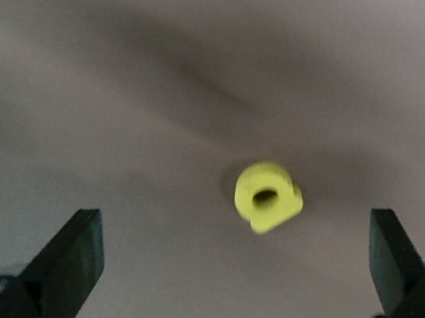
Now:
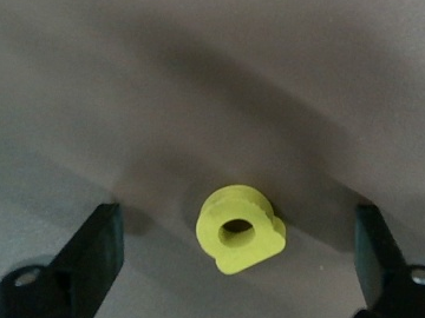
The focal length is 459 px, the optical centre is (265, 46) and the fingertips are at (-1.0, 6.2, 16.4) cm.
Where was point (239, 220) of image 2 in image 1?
[267, 190]
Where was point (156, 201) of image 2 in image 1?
[197, 177]
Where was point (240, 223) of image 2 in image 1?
[268, 192]
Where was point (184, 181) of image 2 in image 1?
[219, 159]
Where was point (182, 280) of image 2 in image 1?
[223, 241]
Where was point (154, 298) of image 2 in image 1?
[200, 256]
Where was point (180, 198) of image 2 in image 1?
[219, 174]
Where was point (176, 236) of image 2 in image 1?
[217, 203]
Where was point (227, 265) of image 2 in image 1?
[259, 225]
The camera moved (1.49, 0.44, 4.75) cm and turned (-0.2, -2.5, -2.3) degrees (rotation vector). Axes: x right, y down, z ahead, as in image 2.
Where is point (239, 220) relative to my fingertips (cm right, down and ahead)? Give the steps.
Same point in image 1: (267, 190)
Lens distortion: small
Corrected for the turn = (267, 190) rotated by (0.2, 2.5, 2.3) degrees = (281, 189)
Shift in x = 281 - 239 = 42 px
Pixels from centre = 281 - 265 = 16 px
Depth = (focal length · move right - pixels from centre · move ahead) / shift = (459 · 1.49 - 16 · 4.75) / 42 = (683.91 - 76) / 42 = 607.91 / 42 = 14.5 cm
Right of the camera = (x - centre x) · depth / focal length = (239 - 265) · 14.5 / 459 = -0.8 cm
Down from the camera = (y - centre y) · depth / focal length = (220 - 46) · 14.5 / 459 = 5.5 cm
Offset = (right, down, depth) - fingertips = (-0.8, 5.5, 14.5) - (-1.0, 6.2, 16.4) = (0.2, -0.7, -1.9) cm
Would the fingertips close on that exact spot? yes
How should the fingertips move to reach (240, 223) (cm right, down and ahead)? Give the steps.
Same point in image 1: (268, 192)
Lens distortion: small
Corrected for the turn = (268, 192) rotated by (0.2, 2.5, 2.3) degrees = (282, 191)
Shift in x = 282 - 240 = 42 px
Pixels from centre = 282 - 265 = 17 px
Depth = (focal length · move right - pixels from centre · move ahead) / shift = (459 · 1.49 - 17 · 4.75) / 42 = (683.91 - 80.75) / 42 = 603.16 / 42 = 14.4 cm
Right of the camera = (x - centre x) · depth / focal length = (240 - 265) · 14.4 / 459 = -0.8 cm
Down from the camera = (y - centre y) · depth / focal length = (223 - 46) · 14.4 / 459 = 5.6 cm
Offset = (right, down, depth) - fingertips = (-0.8, 5.6, 14.4) - (-1.0, 6.2, 16.4) = (0.2, -0.6, -2.0) cm
Would the fingertips close on that exact spot? yes
